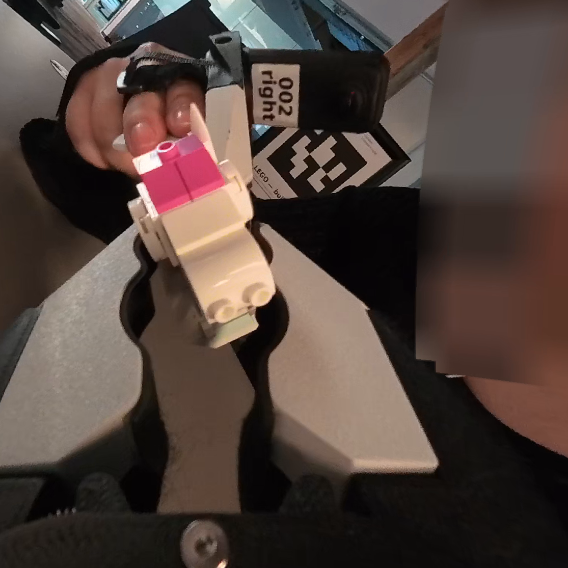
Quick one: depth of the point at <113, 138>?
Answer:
208 mm
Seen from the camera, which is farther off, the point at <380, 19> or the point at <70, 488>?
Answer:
the point at <380, 19>
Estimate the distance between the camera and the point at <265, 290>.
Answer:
90 mm
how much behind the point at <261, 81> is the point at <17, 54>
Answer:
81 mm
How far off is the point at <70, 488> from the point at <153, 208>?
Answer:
58 mm
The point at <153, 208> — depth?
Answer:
90 mm
